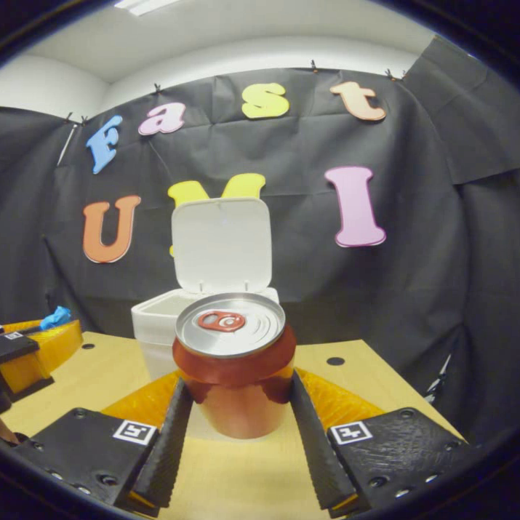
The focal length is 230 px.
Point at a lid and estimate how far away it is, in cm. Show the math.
Position in the image: (222, 231)
Opposite edges: (174, 248), (271, 243)
Size in pixels = √((271 − 174)² + (248 − 243)²) = 97 px
Physical size ≈ 19.1 cm
Depth = focal length × physical size ÷ size in pixels = 230 × 19.1 ÷ 97 = 45.3 cm
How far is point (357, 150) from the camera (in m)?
0.637
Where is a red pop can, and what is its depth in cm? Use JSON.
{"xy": [234, 337], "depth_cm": 9.6}
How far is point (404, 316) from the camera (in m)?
0.644
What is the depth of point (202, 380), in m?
0.090
